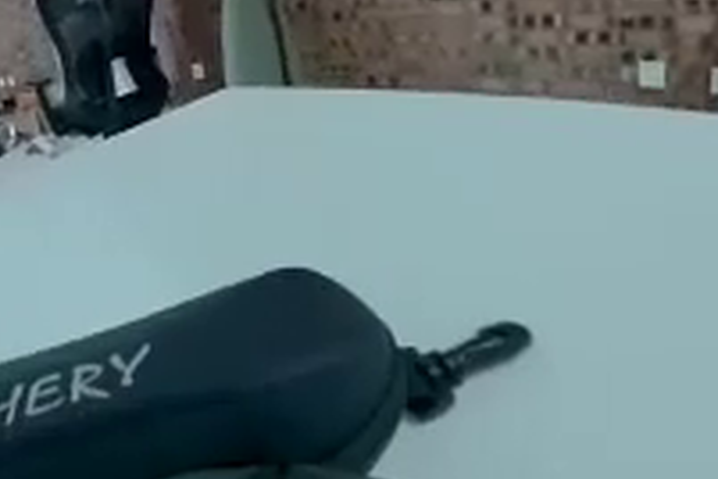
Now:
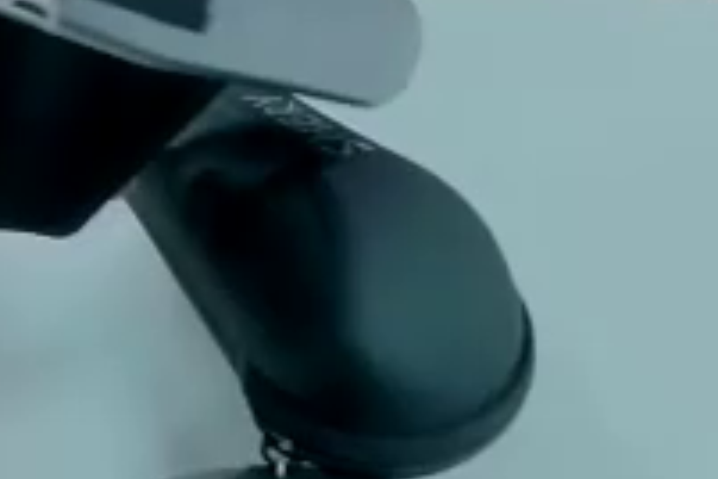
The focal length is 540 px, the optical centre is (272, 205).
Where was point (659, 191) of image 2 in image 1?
[548, 416]
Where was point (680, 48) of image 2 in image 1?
[638, 188]
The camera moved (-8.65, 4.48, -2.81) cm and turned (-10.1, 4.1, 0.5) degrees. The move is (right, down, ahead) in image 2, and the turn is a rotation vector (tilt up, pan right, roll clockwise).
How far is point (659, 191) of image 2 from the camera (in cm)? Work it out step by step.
Same point in image 1: (548, 416)
Lens distortion: too large to triangulate
Depth by eye ≈ 20.3 cm
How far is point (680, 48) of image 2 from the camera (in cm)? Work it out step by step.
Same point in image 1: (638, 188)
Lens distortion: too large to triangulate
Depth by eye ≈ 29.6 cm
